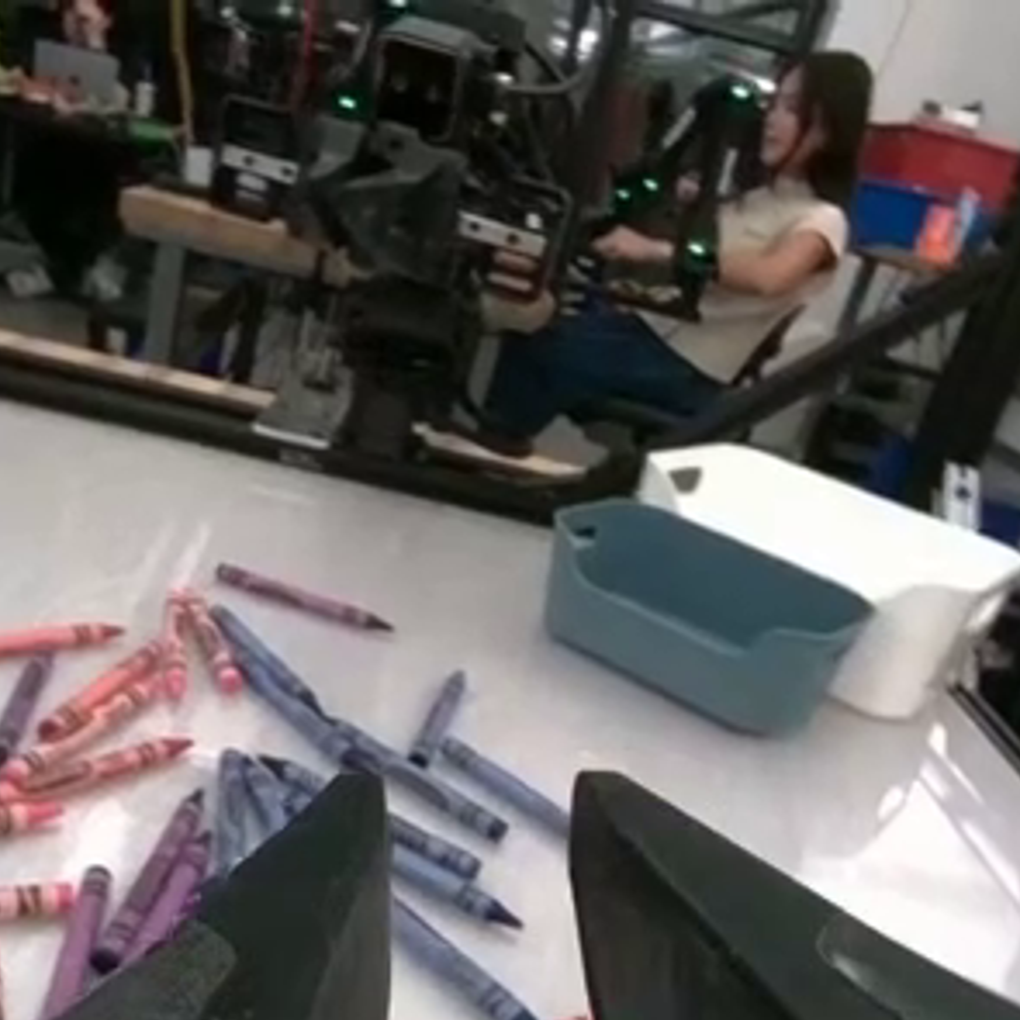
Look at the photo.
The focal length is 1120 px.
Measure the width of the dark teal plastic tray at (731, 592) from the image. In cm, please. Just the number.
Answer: 14.7
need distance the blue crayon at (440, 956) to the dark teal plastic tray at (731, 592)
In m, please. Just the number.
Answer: 0.351
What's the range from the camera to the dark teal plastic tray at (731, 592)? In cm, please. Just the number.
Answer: 61.8
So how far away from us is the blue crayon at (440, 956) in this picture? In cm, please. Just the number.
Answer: 33.8
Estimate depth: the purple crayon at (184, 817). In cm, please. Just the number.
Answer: 36.7
